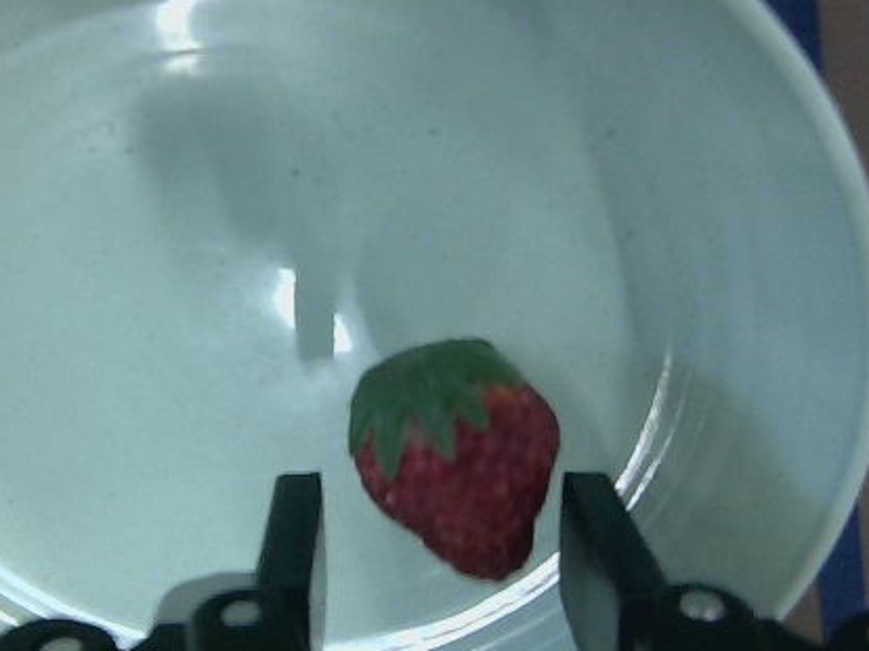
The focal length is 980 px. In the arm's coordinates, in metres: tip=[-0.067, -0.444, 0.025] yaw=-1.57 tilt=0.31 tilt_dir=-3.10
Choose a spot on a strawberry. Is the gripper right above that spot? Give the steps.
Strawberry: pixel (454, 444)
Spot straight below the gripper: (446, 532)
Offset right in the picture ≈ 0.001 m
Offset up in the picture ≈ 0.018 m
Picture right, in the arm's axes = (cos(yaw), sin(yaw)) = (cos(-1.57), sin(-1.57)) = (0.001, -1.000)
Picture up, in the arm's axes = (-sin(yaw), cos(yaw)) = (1.000, 0.001)
Move = offset right × picture right + offset up × picture up = 0.001 × (0.001, -1.000) + 0.018 × (1.000, 0.001) = (0.018, -0.001) m
Goal = tip + move = (-0.067, -0.444) + (0.018, -0.001) = (-0.049, -0.445) m
Length of the move = √(0.018² + (-0.001)²) = 0.018 m
Lined up (within 0.02 m)? 0.018 < 0.02, so yes
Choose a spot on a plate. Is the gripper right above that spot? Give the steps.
Plate: pixel (118, 118)
Spot straight below the gripper: (446, 532)
Offset right in the picture ≈ -0.049 m
Offset up in the picture ≈ 0.064 m
Picture right, in the arm's axes = (cos(yaw), sin(yaw)) = (cos(-1.57), sin(-1.57)) = (0.001, -1.000)
Picture up, in the arm's axes = (-sin(yaw), cos(yaw)) = (1.000, 0.001)
Move = offset right × picture right + offset up × picture up = -0.049 × (0.001, -1.000) + 0.064 × (1.000, 0.001) = (0.064, 0.049) m
Goal = tip + move = (-0.067, -0.444) + (0.064, 0.049) = (-0.003, -0.395) m
Length of the move = √(0.064² + 0.049²) = 0.081 m
Lined up (within 0.02 m)? 0.081 ≥ 0.02, so no
